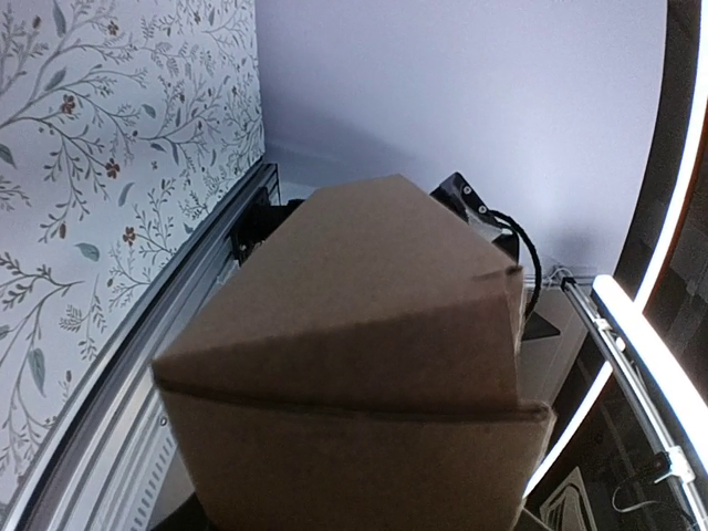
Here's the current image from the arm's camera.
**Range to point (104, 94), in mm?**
243mm

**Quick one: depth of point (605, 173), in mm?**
762mm

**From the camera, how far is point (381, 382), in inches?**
1.8in

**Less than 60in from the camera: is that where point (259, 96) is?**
Yes

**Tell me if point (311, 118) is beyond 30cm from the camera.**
Yes

